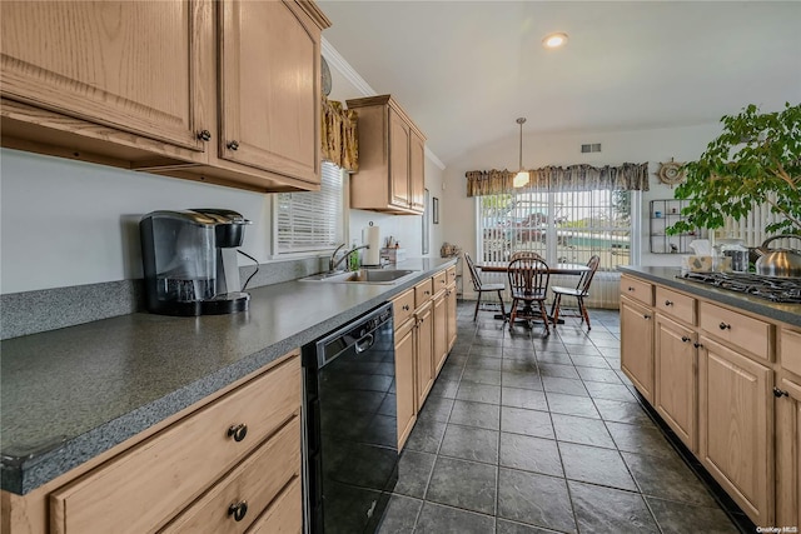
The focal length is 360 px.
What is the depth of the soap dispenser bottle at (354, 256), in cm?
266.0
